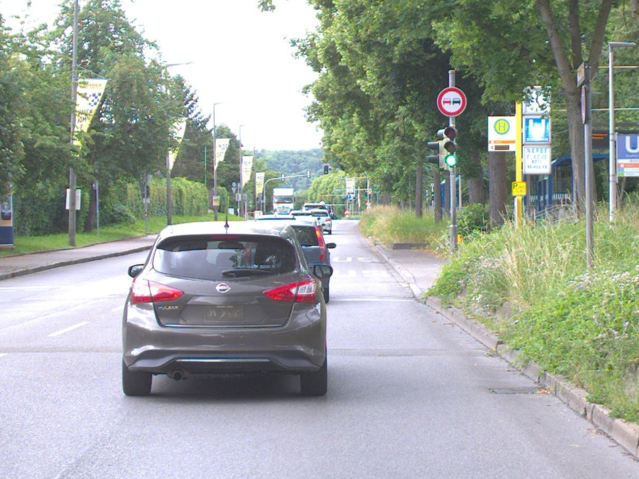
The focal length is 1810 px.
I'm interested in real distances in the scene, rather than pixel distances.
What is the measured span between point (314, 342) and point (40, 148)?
149ft

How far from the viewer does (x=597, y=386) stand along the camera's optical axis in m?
15.0

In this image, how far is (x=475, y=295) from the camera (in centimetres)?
3061

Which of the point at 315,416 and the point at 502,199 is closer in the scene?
the point at 315,416

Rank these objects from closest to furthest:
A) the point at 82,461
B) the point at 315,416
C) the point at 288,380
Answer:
1. the point at 82,461
2. the point at 315,416
3. the point at 288,380

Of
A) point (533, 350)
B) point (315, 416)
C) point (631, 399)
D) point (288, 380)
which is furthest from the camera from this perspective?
point (533, 350)

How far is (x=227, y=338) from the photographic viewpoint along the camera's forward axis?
1464cm

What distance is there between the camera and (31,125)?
58.4 m

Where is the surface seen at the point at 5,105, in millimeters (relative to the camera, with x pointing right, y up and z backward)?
(-8311, 3517, -47966)

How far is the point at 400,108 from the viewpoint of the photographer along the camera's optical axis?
6603 centimetres

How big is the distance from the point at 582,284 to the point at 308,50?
49.5 m

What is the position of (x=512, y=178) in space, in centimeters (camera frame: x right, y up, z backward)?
(586, 186, -5492)

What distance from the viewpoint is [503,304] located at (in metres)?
25.2

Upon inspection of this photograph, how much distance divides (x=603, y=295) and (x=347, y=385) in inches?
105

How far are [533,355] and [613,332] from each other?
289 centimetres

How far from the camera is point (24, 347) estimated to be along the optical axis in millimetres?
21948

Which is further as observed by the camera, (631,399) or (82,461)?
(631,399)

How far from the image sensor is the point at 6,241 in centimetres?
6190

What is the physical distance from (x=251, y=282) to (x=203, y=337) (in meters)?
0.61

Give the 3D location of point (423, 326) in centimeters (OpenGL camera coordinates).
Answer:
(149, -124, -2576)

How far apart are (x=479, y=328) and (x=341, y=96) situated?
38.1 m

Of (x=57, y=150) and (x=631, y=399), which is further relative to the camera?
(x=57, y=150)

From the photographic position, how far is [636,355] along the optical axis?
1461 centimetres
